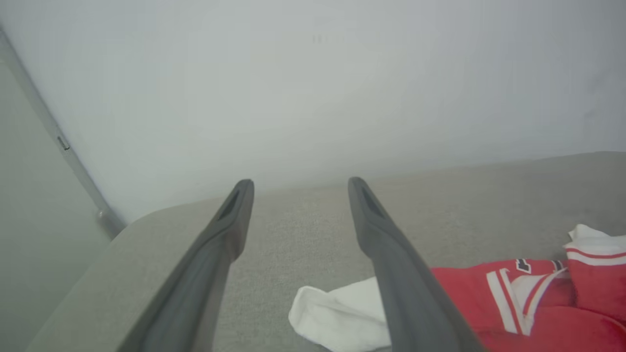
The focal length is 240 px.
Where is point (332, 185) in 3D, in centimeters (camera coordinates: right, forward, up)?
(5.9, 67.3, -4.5)

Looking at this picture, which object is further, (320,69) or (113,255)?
(320,69)

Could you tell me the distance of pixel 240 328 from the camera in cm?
23.8

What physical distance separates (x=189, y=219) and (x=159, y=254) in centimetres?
8.0

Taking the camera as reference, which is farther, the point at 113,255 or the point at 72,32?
the point at 72,32

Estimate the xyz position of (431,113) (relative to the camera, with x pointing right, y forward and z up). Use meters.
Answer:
(0.299, 0.594, 0.139)

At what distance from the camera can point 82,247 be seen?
0.588 metres

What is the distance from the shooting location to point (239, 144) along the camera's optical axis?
23.78 inches

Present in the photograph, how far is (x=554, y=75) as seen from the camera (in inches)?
22.23

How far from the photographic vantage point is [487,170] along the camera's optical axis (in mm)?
446

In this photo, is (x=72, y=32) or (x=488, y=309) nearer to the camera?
(x=488, y=309)

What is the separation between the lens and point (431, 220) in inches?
13.35

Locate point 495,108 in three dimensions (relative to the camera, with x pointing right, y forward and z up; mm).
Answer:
(471, 598, 155)

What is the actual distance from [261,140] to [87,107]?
1.337 ft

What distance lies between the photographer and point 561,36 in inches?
20.62

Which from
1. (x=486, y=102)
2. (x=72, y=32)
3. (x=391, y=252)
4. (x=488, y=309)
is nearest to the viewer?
(x=391, y=252)

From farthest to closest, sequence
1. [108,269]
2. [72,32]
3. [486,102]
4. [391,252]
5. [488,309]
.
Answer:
1. [486,102]
2. [72,32]
3. [108,269]
4. [488,309]
5. [391,252]

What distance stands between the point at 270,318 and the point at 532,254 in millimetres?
309

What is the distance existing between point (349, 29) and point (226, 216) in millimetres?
529

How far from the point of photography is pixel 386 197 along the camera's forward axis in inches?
15.91

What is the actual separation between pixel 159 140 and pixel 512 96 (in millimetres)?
891

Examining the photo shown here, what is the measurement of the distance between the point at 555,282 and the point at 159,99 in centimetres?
71.3

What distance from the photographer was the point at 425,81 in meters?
0.556
